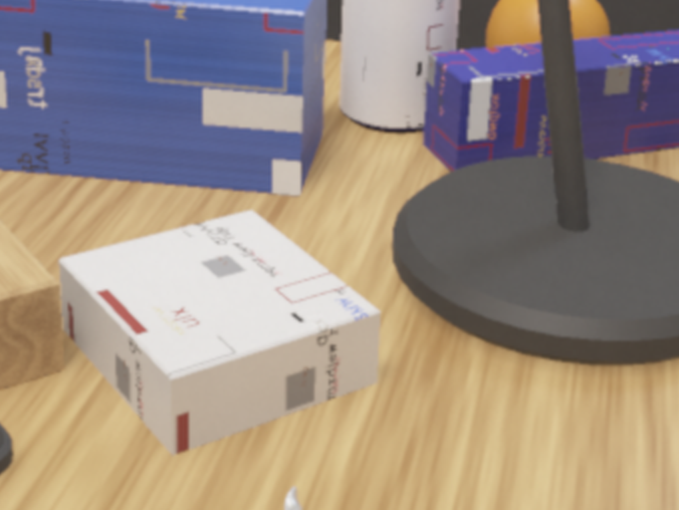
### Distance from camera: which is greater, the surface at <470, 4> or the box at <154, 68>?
The surface at <470, 4>, by depth.

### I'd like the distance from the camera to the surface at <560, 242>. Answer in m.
0.489 m.

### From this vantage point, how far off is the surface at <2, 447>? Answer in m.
About 0.392 m from the camera.

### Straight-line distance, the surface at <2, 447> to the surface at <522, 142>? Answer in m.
Best guess: 0.276 m.

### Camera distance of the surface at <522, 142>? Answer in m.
0.580 m, roughly.

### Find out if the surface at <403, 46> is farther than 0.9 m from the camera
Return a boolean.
false

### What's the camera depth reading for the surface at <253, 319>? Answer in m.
0.417 m from the camera.

